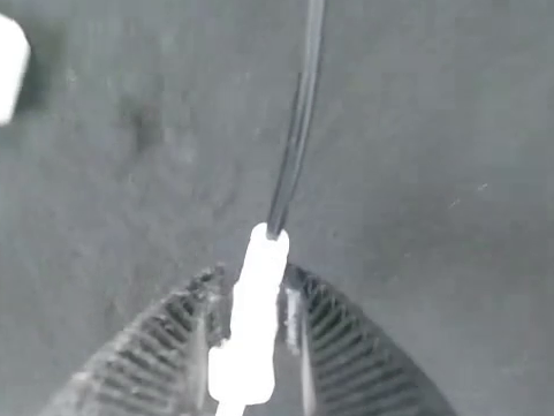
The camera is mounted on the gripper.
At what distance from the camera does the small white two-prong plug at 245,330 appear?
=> That's 125mm.
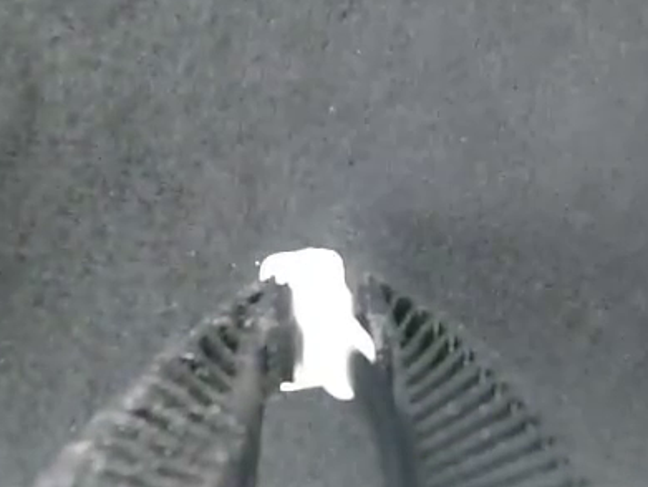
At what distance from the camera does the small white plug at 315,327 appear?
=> That's 126mm.
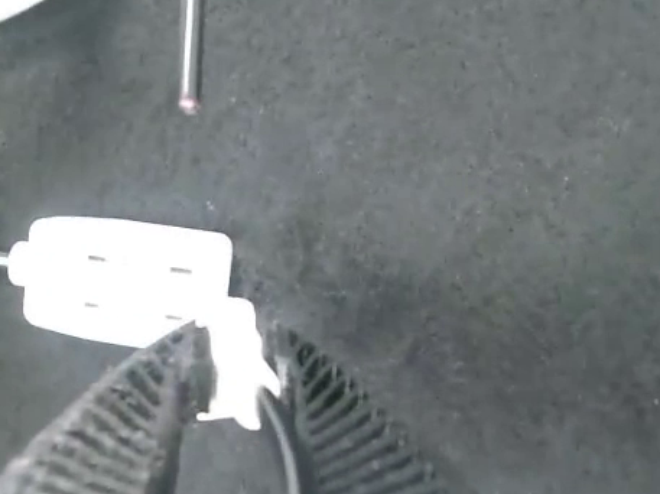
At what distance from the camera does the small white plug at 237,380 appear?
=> That's 121mm.
